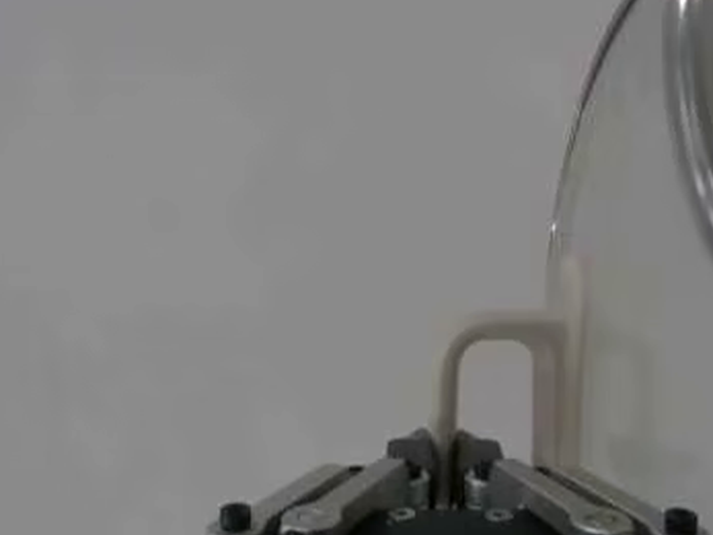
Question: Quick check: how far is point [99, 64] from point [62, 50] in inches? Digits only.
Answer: 1

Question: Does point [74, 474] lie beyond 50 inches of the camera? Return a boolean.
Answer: False

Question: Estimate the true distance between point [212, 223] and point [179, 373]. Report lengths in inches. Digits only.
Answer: 5

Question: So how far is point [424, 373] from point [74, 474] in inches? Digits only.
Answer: 11

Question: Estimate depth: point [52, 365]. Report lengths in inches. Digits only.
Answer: 21

